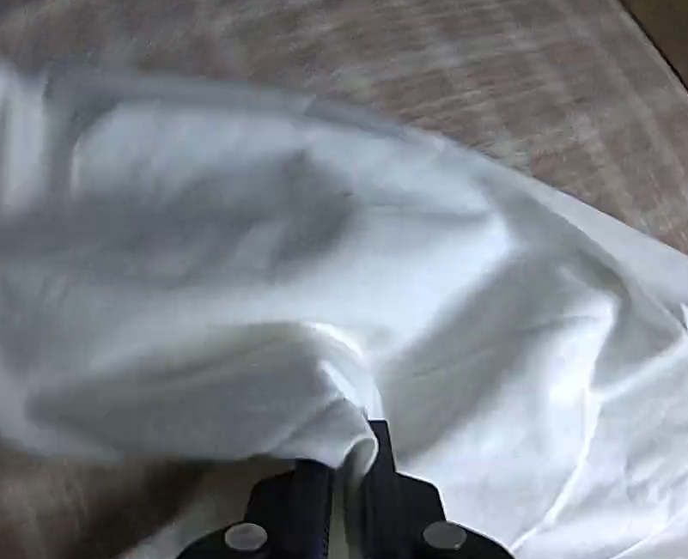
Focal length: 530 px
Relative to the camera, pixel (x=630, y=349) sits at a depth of 16 cm.
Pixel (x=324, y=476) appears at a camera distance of 10 cm.
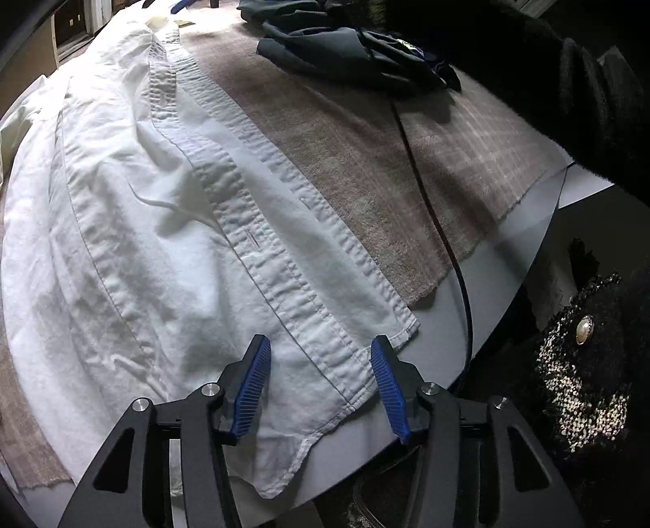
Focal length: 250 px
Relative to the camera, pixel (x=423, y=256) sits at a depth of 15 cm.
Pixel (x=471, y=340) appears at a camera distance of 14 cm.
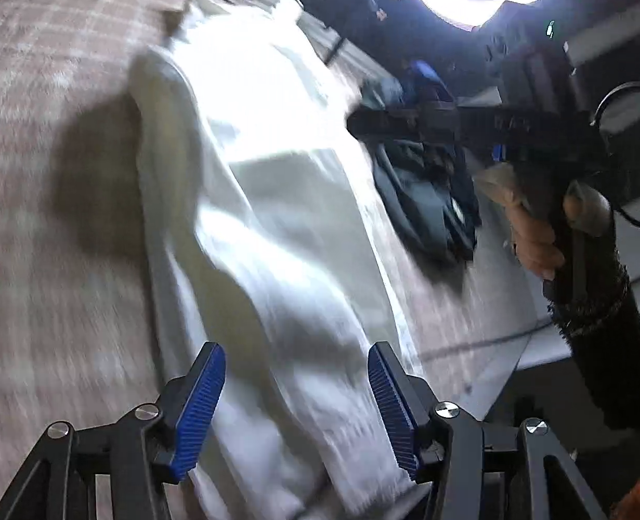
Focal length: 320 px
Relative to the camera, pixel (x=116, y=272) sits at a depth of 14 cm.
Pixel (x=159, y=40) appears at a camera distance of 21 cm.
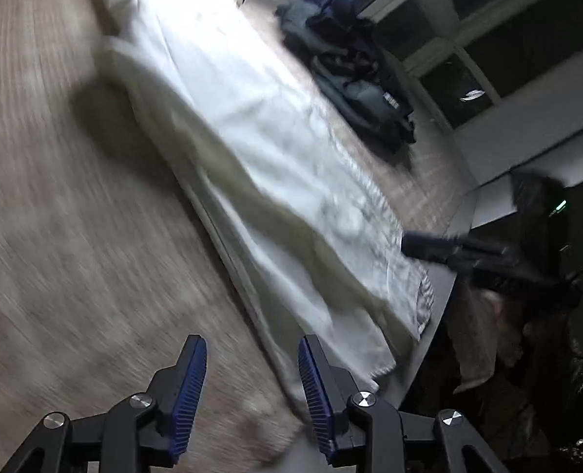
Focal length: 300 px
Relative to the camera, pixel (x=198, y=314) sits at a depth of 17 cm.
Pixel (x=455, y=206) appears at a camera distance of 73 cm.
